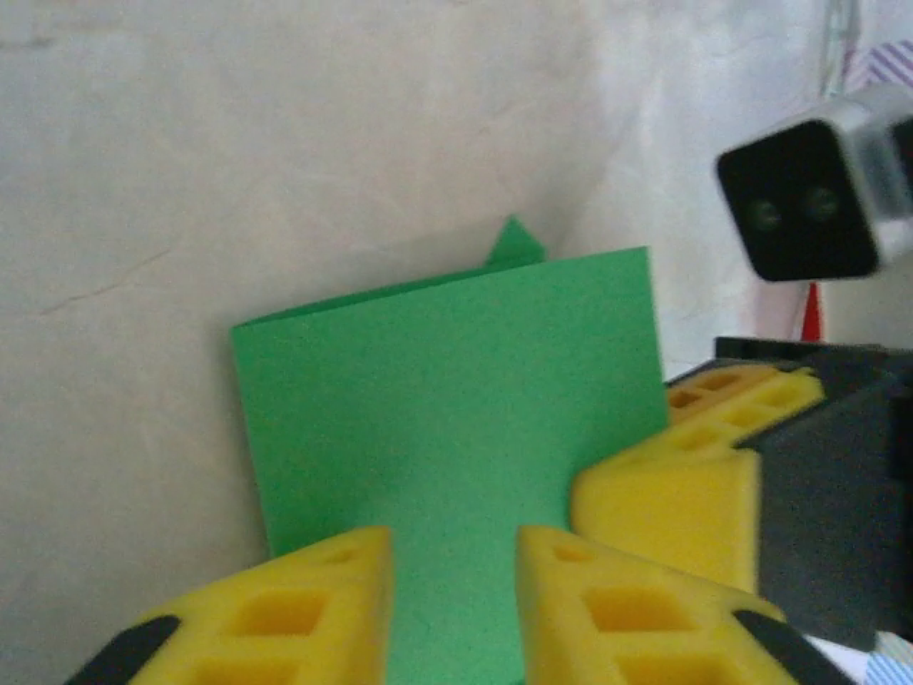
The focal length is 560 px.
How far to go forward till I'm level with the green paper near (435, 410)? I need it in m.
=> 0.019
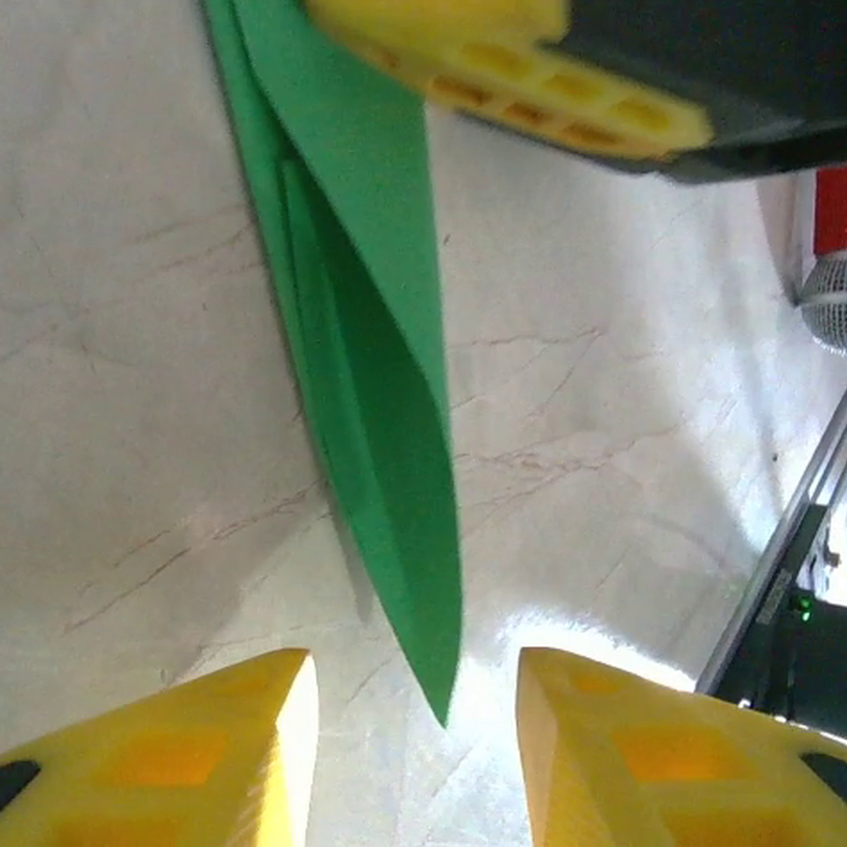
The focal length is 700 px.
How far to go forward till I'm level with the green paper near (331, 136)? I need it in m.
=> 0.045
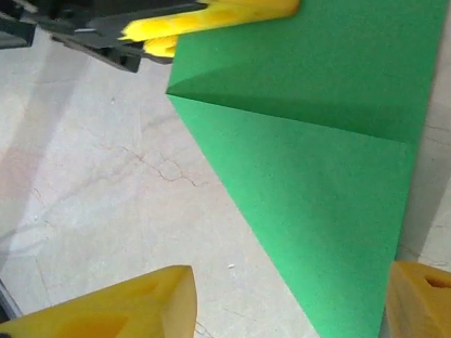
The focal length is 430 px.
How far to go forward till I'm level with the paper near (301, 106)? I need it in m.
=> 0.076
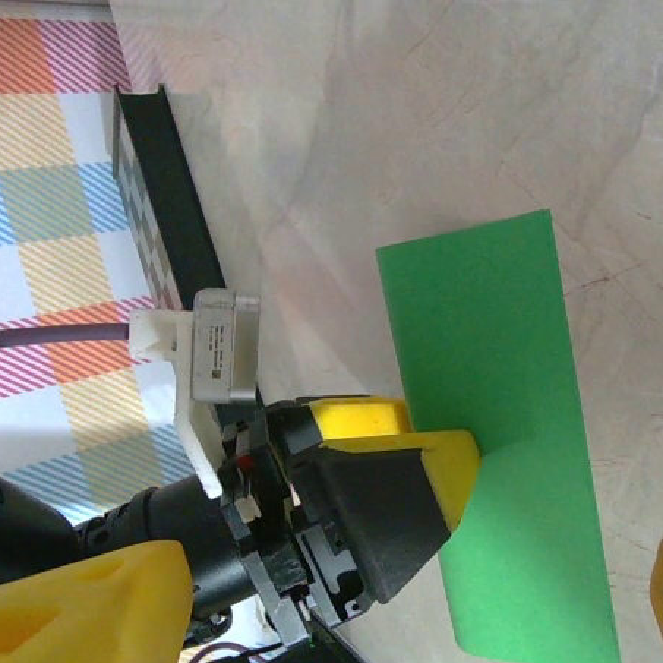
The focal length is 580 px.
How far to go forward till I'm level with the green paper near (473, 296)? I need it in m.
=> 0.146
